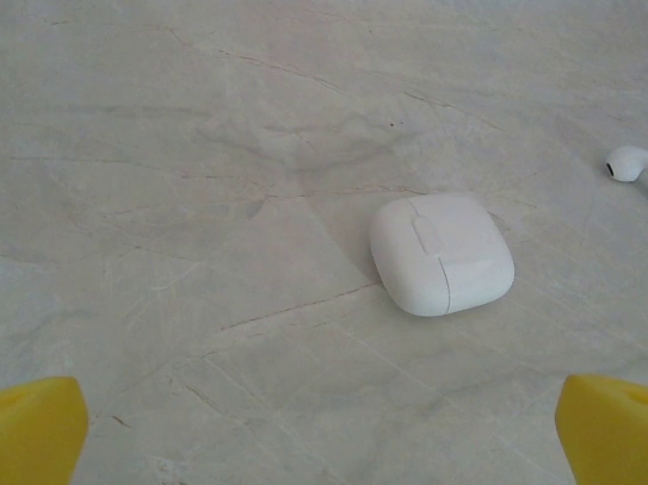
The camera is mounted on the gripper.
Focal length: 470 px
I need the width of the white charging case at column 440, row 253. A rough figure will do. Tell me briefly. Roughly 4 centimetres.
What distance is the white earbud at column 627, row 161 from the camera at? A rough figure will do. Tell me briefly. Estimated at 20 centimetres.
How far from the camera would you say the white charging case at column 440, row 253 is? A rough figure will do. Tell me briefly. It's roughly 15 centimetres from the lens.
